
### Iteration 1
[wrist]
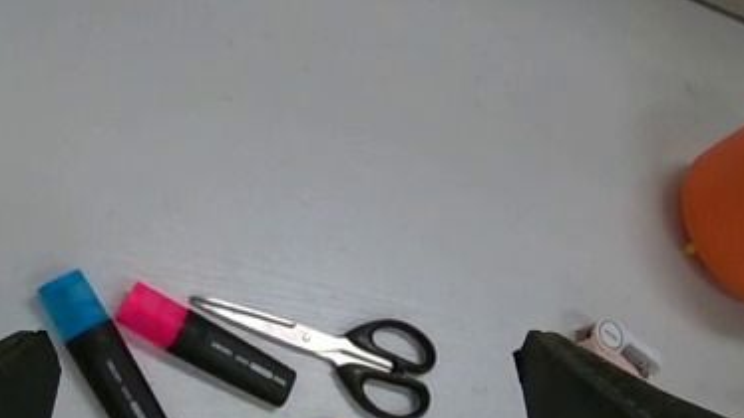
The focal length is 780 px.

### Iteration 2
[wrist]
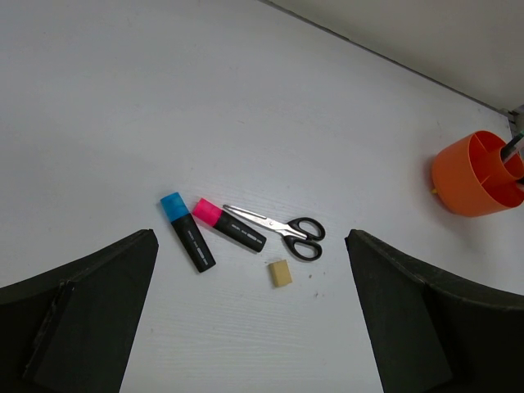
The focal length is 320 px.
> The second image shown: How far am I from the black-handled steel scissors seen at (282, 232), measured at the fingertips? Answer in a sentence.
The distance from the fingertips to the black-handled steel scissors seen at (282, 232) is 0.311 metres.
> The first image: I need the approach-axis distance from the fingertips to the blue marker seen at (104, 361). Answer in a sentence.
The remaining forward travel before the fingers are even with the blue marker seen at (104, 361) is 0.129 metres.
